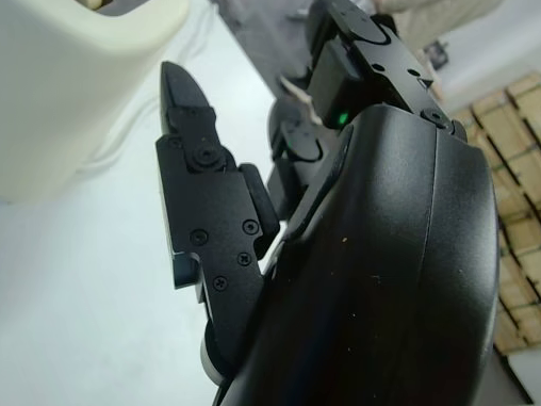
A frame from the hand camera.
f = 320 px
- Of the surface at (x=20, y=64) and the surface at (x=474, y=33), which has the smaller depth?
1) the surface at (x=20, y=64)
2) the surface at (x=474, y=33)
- 1
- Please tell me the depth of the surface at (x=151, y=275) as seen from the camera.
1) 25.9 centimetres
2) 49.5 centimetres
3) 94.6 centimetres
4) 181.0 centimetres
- 1
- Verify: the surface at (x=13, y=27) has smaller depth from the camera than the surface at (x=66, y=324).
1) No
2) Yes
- 2
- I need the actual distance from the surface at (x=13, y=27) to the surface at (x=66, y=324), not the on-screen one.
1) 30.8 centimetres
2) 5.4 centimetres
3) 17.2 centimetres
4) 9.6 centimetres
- 3
